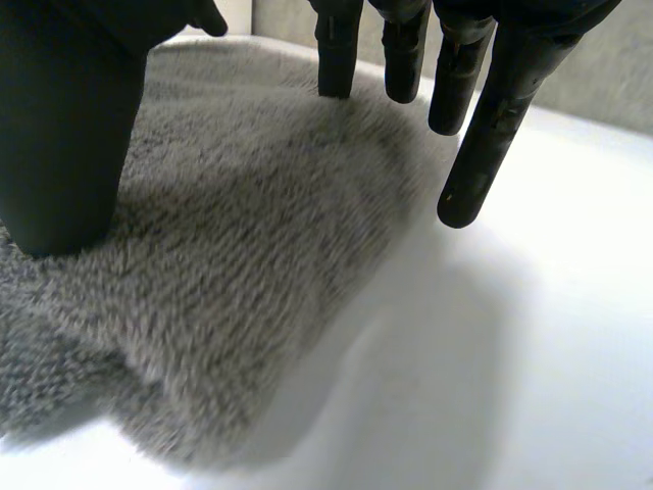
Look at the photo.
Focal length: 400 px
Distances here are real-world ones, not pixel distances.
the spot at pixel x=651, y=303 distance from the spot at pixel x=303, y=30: 75.4cm
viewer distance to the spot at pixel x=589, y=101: 51.0cm
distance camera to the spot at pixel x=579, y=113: 52.3cm
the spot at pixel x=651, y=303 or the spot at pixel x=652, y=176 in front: the spot at pixel x=651, y=303
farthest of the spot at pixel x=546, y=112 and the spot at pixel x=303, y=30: the spot at pixel x=303, y=30
